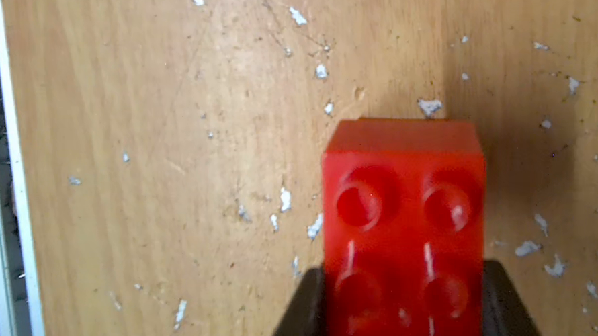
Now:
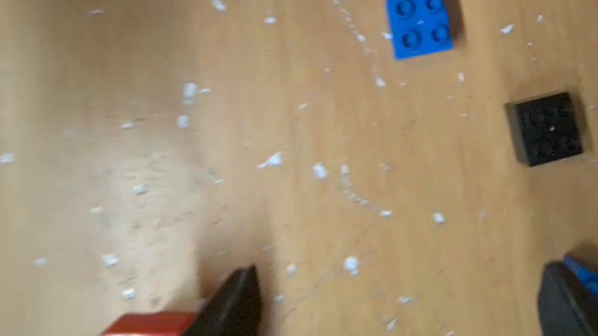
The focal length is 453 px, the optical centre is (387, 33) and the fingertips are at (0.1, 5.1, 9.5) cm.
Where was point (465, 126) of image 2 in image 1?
out of view
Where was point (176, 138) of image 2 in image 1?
out of view
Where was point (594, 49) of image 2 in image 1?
out of view
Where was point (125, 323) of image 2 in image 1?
[343, 132]
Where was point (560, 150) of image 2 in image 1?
out of view
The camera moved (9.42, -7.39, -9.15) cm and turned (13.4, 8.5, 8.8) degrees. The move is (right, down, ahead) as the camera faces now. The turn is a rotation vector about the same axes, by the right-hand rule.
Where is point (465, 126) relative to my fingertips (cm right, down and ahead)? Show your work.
In image 1: out of view, so can't triangulate
Estimated depth ≈ 25.5 cm
Right of the camera ≈ 4.4 cm
Down from the camera ≈ 4.9 cm
From the fingertips = (right, down, depth) - fingertips = (4.4, 4.9, 25.5) - (0.1, 5.1, 9.5) = (4.3, -0.2, 16.0) cm
Between the fingers? no
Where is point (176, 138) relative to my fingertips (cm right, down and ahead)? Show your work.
In image 1: out of view, so can't triangulate
Estimated depth ≈ 24.4 cm
Right of the camera ≈ -11.4 cm
Down from the camera ≈ 5.3 cm
From the fingertips = (right, down, depth) - fingertips = (-11.4, 5.3, 24.4) - (0.1, 5.1, 9.5) = (-11.5, 0.2, 14.9) cm
Between the fingers? no
